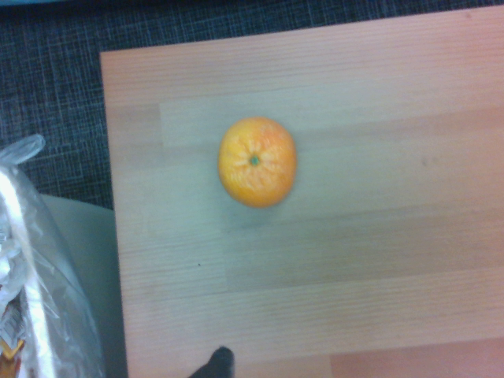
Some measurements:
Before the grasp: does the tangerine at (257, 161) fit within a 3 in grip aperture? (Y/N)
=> Y
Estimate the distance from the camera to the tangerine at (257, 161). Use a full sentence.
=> The depth at the tangerine at (257, 161) is 10.8 in.
